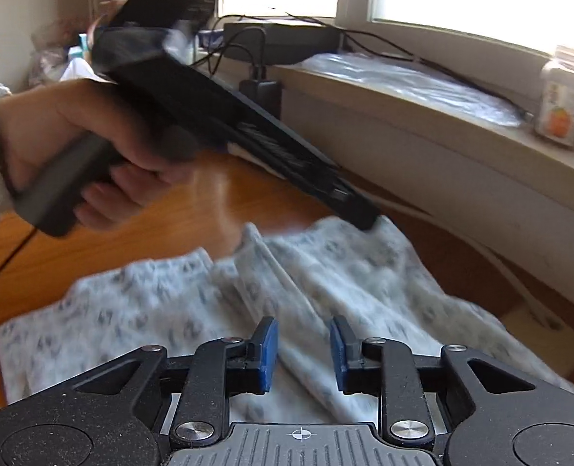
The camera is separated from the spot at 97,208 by 0.181 meters.
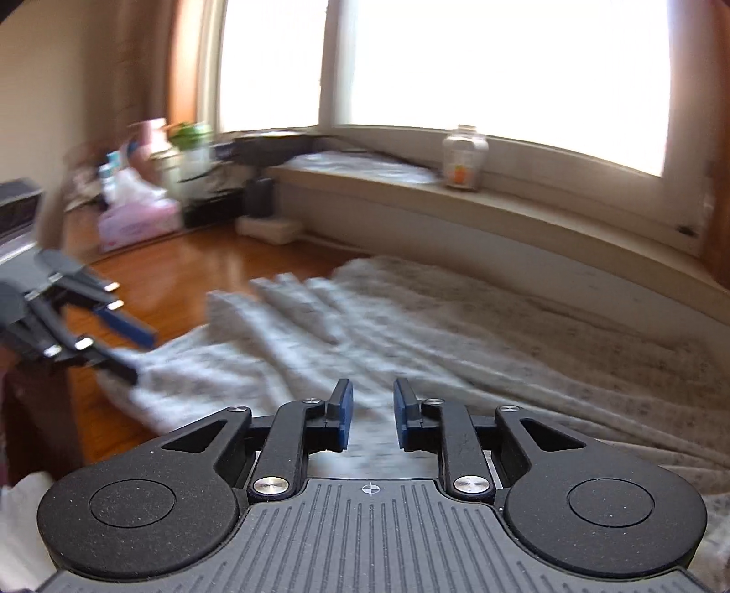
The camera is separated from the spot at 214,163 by 0.671 meters.
